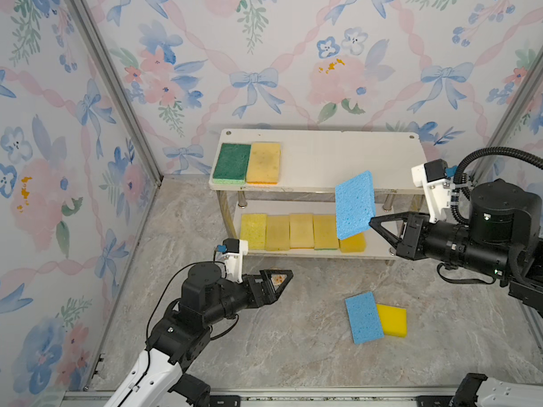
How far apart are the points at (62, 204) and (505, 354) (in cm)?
113.3
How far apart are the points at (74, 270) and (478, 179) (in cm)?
132.3
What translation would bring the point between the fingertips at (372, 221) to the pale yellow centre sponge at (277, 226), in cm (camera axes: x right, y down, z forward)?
-18.5, 2.7, 43.2
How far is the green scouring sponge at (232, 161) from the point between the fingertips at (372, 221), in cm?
35.6
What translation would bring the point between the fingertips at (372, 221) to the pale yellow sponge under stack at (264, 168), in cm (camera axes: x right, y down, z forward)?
-20.0, -11.3, 18.1
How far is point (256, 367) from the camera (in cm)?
82.2
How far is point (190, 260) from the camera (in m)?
1.008
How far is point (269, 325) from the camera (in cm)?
89.0
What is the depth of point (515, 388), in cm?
59.8
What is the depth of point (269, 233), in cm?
98.2
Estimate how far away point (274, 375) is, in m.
0.813
